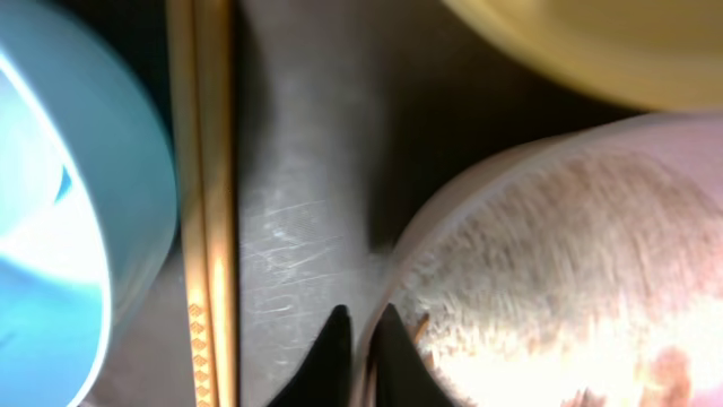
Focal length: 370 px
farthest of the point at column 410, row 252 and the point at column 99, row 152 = point at column 410, row 252
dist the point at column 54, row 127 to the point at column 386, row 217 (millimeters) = 79
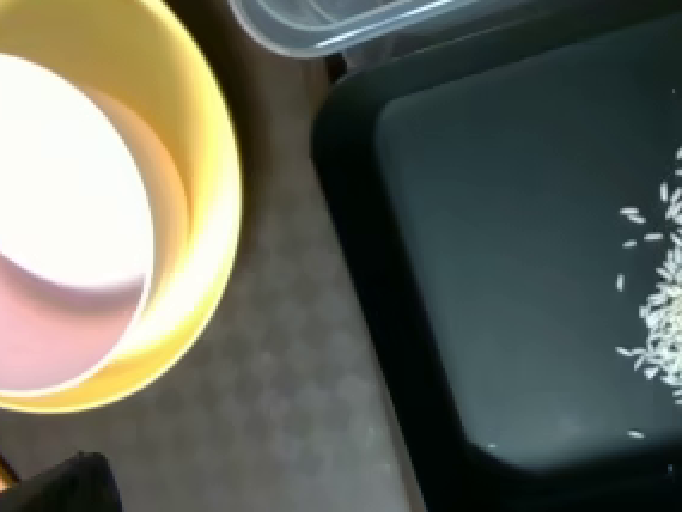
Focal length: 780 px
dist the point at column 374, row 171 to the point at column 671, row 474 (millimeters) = 162
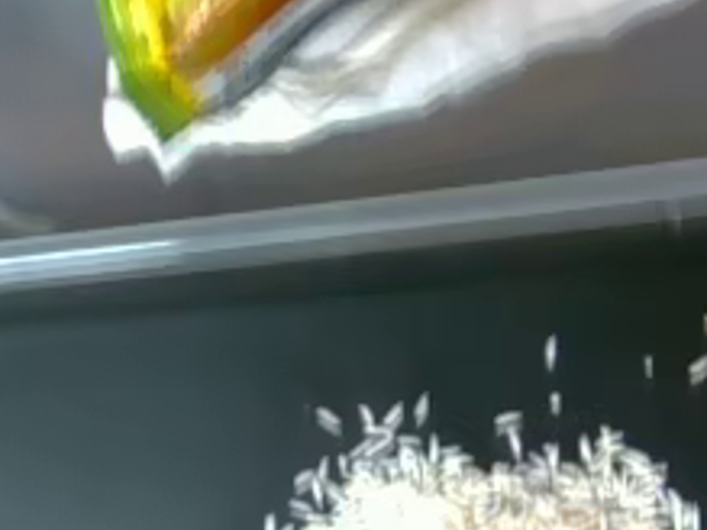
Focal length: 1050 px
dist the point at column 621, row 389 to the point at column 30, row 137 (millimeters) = 168
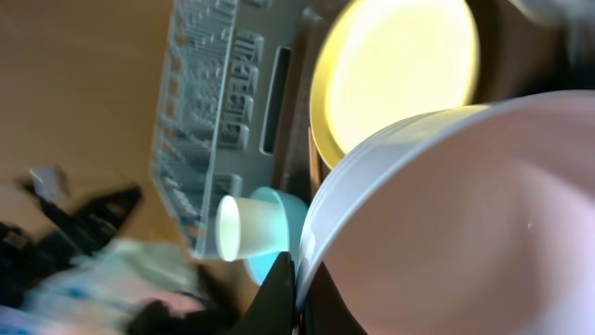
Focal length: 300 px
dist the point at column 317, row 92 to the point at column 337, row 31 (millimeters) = 67
